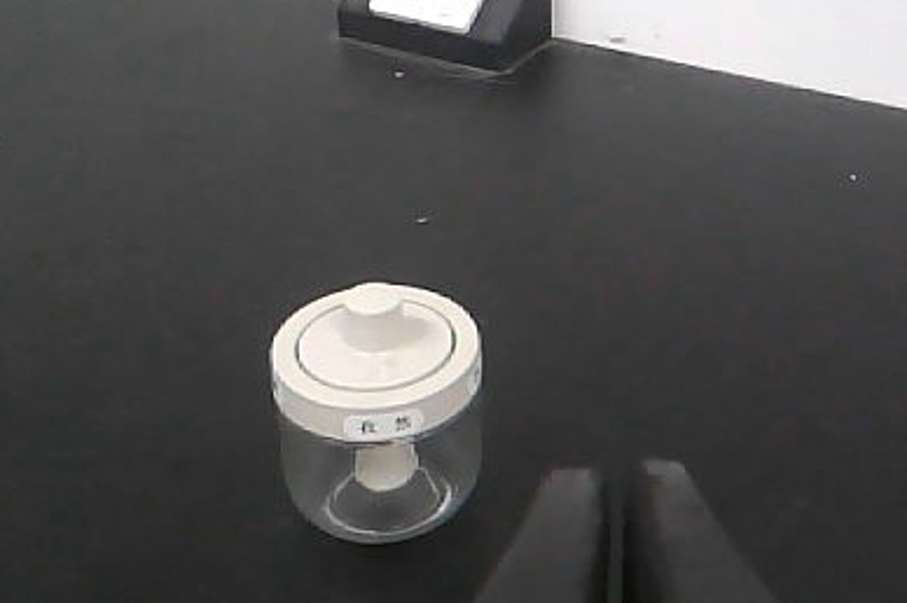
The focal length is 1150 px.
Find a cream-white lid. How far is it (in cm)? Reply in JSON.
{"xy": [379, 358], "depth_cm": 43.7}
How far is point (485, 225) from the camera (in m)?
0.689
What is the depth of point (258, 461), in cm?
50.8
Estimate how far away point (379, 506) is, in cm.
45.0
